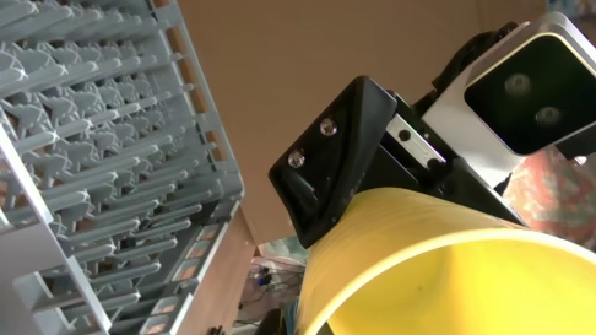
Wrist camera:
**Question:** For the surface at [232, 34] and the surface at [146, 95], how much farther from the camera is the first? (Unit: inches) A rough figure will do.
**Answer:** 10 inches

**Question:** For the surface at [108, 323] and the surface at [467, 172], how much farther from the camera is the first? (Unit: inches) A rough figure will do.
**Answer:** 5 inches

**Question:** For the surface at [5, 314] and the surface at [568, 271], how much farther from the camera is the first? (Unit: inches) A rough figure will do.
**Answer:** 8 inches

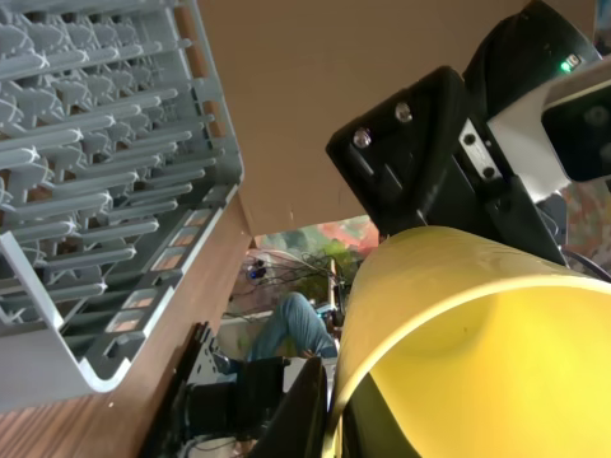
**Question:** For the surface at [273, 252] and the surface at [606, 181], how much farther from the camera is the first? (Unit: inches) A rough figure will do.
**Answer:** 105 inches

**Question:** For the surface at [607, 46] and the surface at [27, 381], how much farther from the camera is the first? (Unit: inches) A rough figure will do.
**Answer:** 76 inches

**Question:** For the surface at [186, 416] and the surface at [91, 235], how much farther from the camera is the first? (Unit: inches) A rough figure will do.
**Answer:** 4 inches

